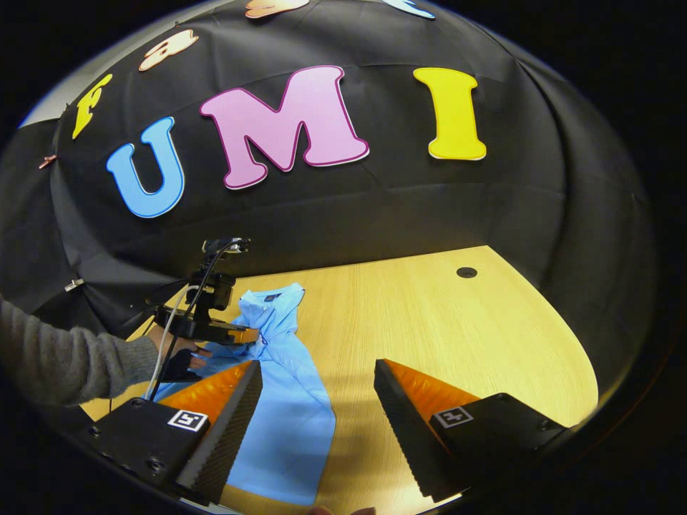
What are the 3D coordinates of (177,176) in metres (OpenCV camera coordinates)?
(-0.440, -0.260, 0.466)

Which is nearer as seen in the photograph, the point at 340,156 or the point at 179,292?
the point at 340,156

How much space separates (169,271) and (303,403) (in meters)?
0.733

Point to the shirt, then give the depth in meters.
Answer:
[285,400], 0.269 meters

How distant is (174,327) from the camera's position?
0.241 meters

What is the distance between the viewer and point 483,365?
255 mm

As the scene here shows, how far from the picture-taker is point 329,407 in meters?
0.251

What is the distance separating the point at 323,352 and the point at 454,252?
1.533 feet

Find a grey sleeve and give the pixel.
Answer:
(63, 357)

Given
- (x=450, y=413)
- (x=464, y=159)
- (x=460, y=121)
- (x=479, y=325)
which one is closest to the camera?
(x=450, y=413)

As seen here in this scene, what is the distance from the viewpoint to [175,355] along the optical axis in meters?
0.242

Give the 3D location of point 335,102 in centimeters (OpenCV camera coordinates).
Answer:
(-0.4, -38.8, 39.7)

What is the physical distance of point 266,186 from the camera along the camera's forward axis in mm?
513

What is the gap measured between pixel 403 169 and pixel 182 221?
2.081 ft

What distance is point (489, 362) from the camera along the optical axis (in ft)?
0.839

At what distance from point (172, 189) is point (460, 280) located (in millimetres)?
794

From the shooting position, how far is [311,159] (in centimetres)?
47.7

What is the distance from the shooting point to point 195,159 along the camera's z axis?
0.449 metres

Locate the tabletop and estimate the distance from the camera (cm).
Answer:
(471,336), 31.8 cm
